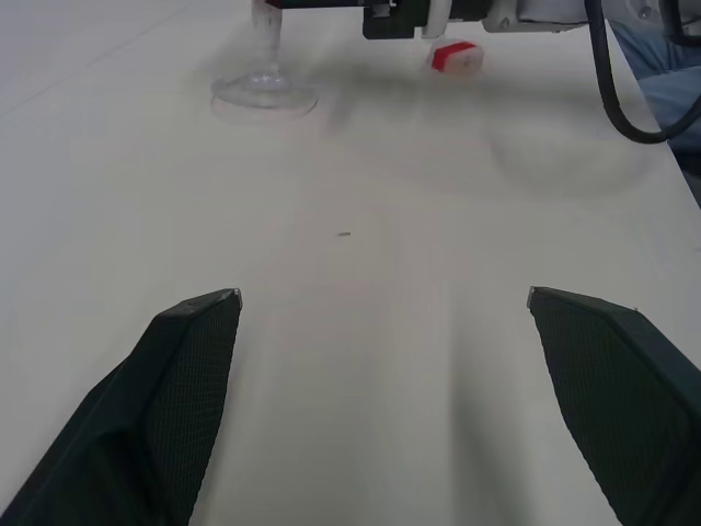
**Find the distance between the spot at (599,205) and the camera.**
218 mm

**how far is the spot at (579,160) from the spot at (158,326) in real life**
248 mm

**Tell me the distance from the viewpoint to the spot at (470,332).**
159 mm

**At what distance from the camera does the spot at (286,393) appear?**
138 mm

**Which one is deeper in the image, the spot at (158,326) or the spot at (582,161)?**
the spot at (582,161)

